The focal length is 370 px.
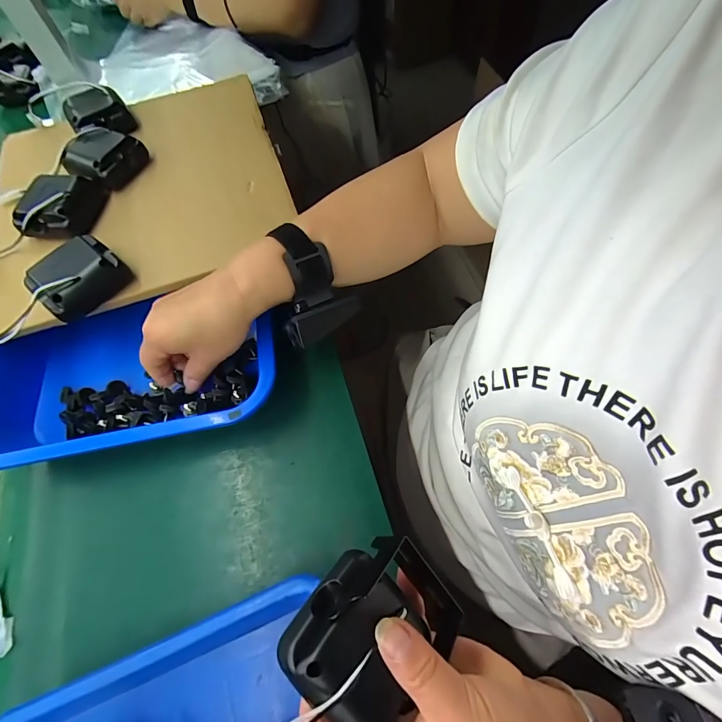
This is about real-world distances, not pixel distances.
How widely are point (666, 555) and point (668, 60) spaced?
22.1 centimetres

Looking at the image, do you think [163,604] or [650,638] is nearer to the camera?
[650,638]

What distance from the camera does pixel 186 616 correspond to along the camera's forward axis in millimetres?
273

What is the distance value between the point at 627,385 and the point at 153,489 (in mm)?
353

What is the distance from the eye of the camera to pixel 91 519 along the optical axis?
315mm

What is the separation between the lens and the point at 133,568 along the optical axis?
11.61 inches

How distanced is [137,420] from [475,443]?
0.291 m

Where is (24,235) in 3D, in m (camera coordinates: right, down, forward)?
(-0.337, -0.125, 0.373)

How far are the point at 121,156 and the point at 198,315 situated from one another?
254mm

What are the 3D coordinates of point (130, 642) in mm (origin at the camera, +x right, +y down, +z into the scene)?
(-165, 202, 268)

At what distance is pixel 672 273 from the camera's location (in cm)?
16.5

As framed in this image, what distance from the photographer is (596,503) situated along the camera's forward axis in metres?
0.206

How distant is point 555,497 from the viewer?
0.223 meters

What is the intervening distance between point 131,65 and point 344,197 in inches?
22.54

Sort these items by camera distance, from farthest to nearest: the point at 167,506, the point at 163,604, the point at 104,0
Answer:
the point at 104,0 → the point at 167,506 → the point at 163,604

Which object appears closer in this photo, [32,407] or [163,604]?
[163,604]

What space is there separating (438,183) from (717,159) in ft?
0.637

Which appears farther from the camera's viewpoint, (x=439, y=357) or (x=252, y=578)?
(x=439, y=357)

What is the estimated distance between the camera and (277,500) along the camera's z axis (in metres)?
0.310

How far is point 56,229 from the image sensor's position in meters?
0.364

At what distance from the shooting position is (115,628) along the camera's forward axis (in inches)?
10.77

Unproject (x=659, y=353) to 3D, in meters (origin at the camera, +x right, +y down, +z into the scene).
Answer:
(0.137, -0.003, 0.172)

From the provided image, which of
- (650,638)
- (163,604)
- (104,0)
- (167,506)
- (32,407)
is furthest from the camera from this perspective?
(104,0)
